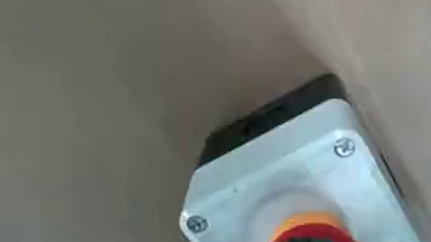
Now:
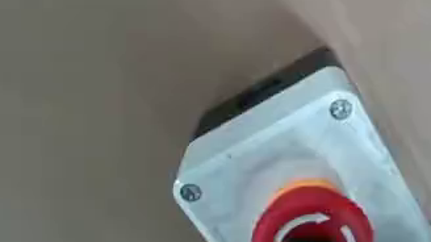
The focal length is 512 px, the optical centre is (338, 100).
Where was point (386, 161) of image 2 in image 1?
[388, 196]
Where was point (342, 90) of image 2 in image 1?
[346, 127]
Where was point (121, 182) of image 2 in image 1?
[127, 197]
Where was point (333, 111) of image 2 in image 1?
[337, 148]
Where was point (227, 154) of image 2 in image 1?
[233, 187]
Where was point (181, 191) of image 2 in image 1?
[188, 222]
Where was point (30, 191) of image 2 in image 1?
[39, 205]
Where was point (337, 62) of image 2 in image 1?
[341, 90]
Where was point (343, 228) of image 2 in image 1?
out of view
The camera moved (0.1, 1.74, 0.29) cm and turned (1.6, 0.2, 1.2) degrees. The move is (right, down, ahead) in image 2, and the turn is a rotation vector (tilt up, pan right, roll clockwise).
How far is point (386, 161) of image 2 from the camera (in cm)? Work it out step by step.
Same point in image 1: (388, 196)
Lens distortion: small
With the camera's turn undone = (388, 196) rotated by (-1.6, -0.2, -1.2) degrees = (389, 210)
Disparity in y = 210 − 161 = 49 px
Pixels from centre = 210 − 100 = 110 px
Depth = (focal length × move down − pixels from centre × move ahead) / disparity = (512 × 1.74 − 110 × 0.29) / 49 = (890.88 − 31.9) / 49 = 858.98 / 49 = 17.5 cm
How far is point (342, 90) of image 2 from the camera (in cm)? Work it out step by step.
Same point in image 1: (346, 127)
Lens distortion: small
With the camera's turn undone = (346, 127) rotated by (-1.6, -0.2, -1.2) degrees = (345, 141)
Disparity in y = 141 − 90 = 51 px
Pixels from centre = 141 − 100 = 41 px
Depth = (focal length × move down − pixels from centre × move ahead) / disparity = (512 × 1.74 − 41 × 0.29) / 51 = (890.88 − 11.89) / 51 = 878.99 / 51 = 17.2 cm
